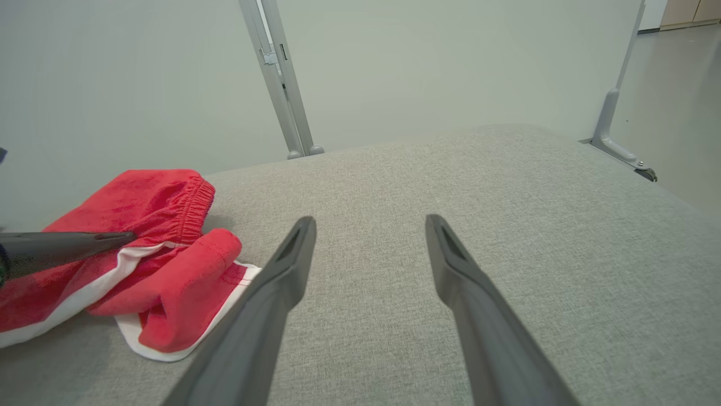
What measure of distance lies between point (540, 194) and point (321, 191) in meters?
0.238

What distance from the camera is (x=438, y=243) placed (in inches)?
3.74

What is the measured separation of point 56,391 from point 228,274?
14.2cm

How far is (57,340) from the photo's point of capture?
8.86 inches

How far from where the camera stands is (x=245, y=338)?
6.3cm

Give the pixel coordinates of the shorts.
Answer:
(164,265)

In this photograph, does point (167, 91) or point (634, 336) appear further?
point (167, 91)

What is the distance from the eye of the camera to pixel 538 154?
352 mm

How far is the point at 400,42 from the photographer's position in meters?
0.646

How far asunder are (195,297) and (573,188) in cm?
36.1

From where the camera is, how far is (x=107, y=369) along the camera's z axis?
0.188 m

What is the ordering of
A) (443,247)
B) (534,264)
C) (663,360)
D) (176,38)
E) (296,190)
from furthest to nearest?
(176,38), (296,190), (534,264), (663,360), (443,247)

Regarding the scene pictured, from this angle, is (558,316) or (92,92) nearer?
(558,316)

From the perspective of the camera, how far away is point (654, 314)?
0.170 metres

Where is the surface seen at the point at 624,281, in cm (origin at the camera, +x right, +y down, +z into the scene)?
(19.0, 5.6, 19.2)

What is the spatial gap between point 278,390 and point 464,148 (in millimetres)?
353

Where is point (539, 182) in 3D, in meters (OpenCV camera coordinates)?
(0.198, -0.022, 0.302)

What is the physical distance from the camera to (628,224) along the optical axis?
0.235 metres
